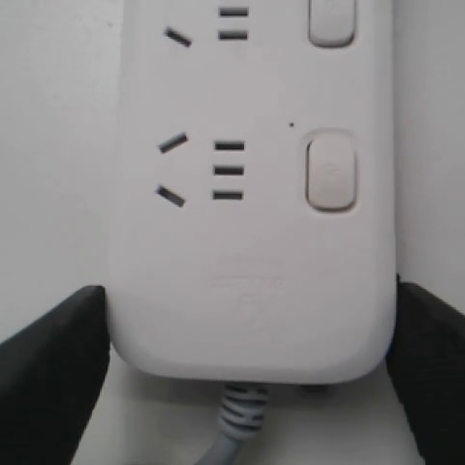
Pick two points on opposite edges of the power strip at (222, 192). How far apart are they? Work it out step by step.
Real size ≈ 6.6 cm
Edge pixels: (123, 192), (394, 192)
Apparent size = 394 − 123 = 271 px
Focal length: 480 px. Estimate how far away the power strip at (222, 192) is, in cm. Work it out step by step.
Depth = focal length × real size ÷ apparent size = 480 × 6.6 ÷ 271 = 11.7 cm
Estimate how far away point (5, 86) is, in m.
0.154
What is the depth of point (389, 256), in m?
0.112
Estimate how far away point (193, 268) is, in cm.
11.2
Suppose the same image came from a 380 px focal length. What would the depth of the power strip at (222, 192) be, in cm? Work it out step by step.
Depth = focal length × real size ÷ apparent size = 380 × 6.6 ÷ 271 = 9.3 cm
